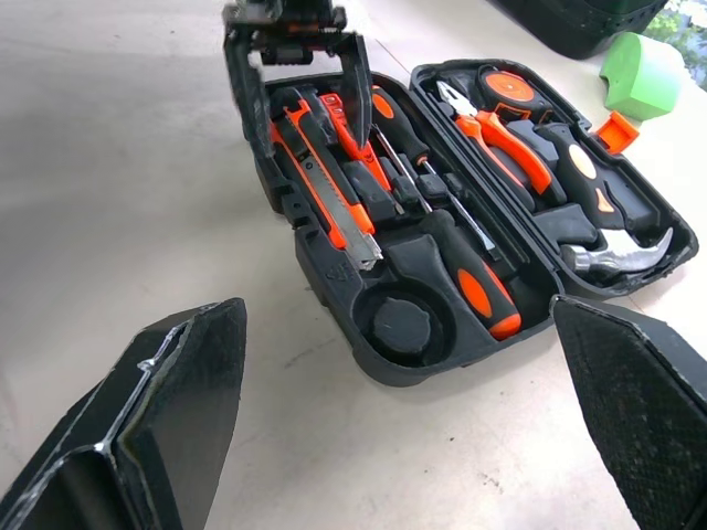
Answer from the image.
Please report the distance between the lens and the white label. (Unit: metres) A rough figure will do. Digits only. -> can't see any white label
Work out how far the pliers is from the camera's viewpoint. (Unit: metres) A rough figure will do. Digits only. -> 0.35
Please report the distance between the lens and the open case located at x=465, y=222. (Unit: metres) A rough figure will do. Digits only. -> 0.30
